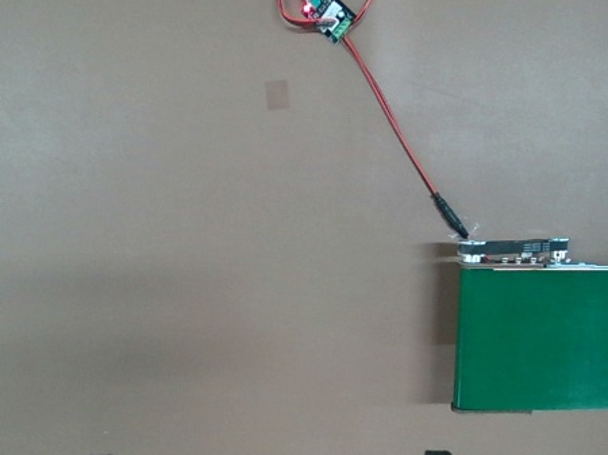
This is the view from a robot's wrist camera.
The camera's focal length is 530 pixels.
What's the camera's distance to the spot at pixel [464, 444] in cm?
60.3 cm
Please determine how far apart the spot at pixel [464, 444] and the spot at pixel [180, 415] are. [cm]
33.8 cm
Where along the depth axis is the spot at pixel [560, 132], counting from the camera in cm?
56.9 cm
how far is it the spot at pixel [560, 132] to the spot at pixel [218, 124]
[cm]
36.8 cm
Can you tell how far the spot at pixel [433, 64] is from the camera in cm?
56.4 cm
